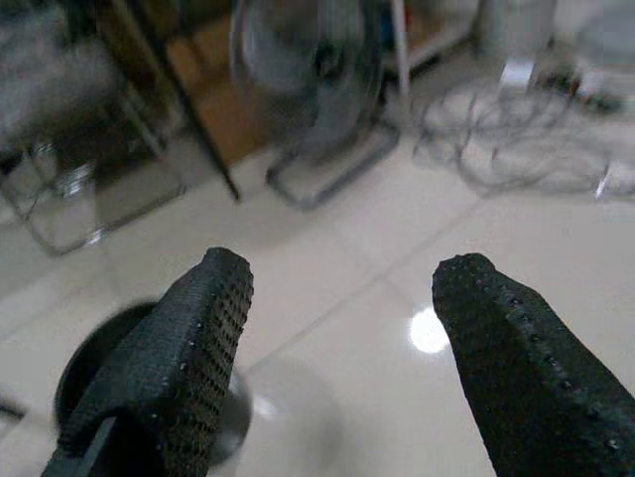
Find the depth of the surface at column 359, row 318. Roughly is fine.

33in

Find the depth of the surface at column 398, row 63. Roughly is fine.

47in

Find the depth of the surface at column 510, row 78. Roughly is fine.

44in

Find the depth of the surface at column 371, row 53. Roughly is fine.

40in

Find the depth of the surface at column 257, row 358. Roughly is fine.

33in

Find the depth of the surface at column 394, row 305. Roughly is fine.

33in

